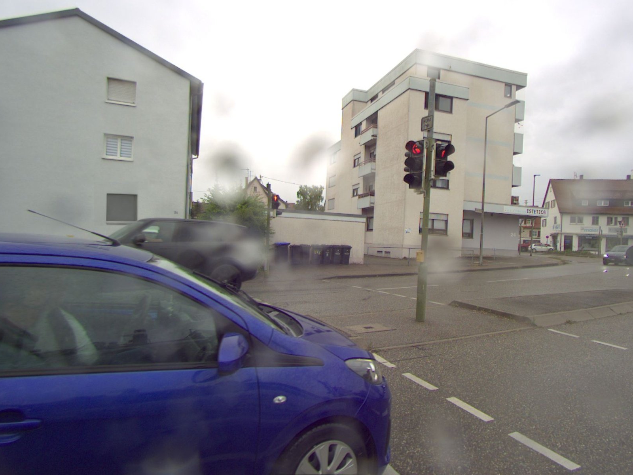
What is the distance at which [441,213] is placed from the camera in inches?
1147

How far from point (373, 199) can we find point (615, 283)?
21.8m

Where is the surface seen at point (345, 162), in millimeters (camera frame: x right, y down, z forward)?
(2888, -7261, 39102)

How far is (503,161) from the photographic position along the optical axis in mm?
32998

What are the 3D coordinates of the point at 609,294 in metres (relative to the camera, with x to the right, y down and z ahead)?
(7.34, 1.37, 9.65)

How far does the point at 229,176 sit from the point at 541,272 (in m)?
14.5

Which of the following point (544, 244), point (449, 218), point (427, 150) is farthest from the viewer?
point (544, 244)

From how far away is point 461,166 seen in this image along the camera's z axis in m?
29.6

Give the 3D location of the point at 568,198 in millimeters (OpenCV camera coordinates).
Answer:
(43371, -6460, 66646)

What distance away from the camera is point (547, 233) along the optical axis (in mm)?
70006

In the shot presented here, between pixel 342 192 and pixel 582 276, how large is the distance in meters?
28.6

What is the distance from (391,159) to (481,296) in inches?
878

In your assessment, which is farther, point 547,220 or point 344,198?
point 547,220

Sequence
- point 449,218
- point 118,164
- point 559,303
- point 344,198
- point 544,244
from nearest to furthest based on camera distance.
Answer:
point 559,303 → point 118,164 → point 449,218 → point 344,198 → point 544,244

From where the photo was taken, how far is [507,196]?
33.2 m

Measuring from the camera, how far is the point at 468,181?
1255 inches

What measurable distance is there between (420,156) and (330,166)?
1706 inches

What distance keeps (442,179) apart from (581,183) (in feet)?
178

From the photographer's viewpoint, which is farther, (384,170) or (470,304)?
(384,170)

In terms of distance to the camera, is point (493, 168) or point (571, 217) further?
point (571, 217)

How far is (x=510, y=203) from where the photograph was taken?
1234 inches

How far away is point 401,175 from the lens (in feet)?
22.4

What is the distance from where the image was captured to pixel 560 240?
65.8 meters
